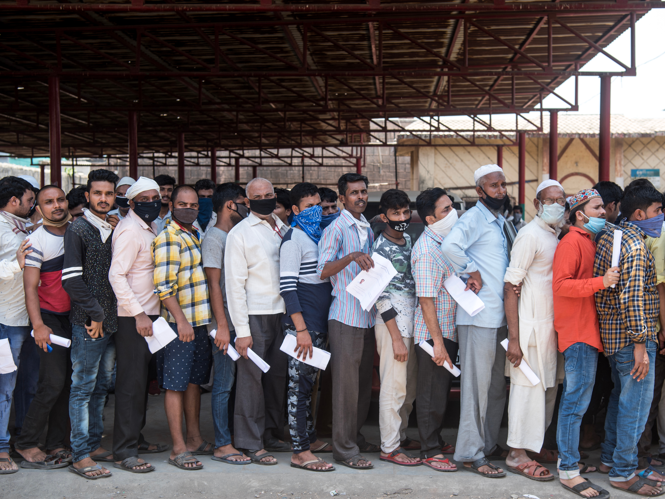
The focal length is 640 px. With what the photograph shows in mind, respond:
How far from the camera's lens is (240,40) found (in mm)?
10516

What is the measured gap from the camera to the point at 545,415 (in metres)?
4.45

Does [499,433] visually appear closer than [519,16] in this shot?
Yes

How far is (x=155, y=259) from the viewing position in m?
4.51

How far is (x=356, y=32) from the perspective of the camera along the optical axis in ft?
37.1

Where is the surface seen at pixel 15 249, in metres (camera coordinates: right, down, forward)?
(-2.29, 0.00, 4.73)

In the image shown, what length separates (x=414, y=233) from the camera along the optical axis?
7581 mm

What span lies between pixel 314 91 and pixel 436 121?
732 centimetres

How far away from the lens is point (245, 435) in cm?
474

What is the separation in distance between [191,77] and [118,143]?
13.9 meters

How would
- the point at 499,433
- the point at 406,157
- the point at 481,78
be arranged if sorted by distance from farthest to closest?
the point at 406,157, the point at 481,78, the point at 499,433

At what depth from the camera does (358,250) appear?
15.0ft

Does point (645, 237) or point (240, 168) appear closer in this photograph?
point (645, 237)

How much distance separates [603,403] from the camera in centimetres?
504

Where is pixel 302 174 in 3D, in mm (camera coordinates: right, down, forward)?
(-1259, -3139, 26920)

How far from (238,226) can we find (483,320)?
6.18 ft

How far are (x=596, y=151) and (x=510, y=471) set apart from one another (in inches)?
887

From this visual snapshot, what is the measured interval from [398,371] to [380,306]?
0.51 meters

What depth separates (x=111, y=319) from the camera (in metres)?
4.59

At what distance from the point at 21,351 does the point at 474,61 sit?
37.3 feet

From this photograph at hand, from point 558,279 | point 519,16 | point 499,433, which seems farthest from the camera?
point 519,16

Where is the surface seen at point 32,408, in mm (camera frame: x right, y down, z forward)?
(-2116, 1122, 4618)
